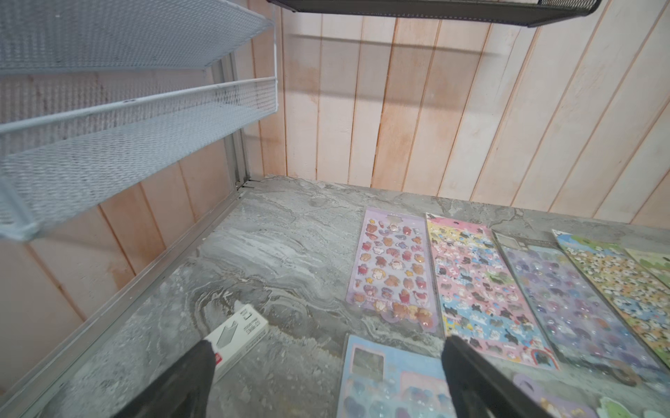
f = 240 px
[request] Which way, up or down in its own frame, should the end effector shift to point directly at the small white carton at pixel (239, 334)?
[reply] Down.
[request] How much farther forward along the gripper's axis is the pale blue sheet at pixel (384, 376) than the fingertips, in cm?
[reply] 5.3 centimetres.
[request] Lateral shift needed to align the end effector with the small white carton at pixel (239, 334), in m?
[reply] Left 0.078 metres.
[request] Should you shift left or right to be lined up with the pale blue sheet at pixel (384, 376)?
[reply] Right.
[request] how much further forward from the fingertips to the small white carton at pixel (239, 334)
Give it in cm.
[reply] 7.5 centimetres.
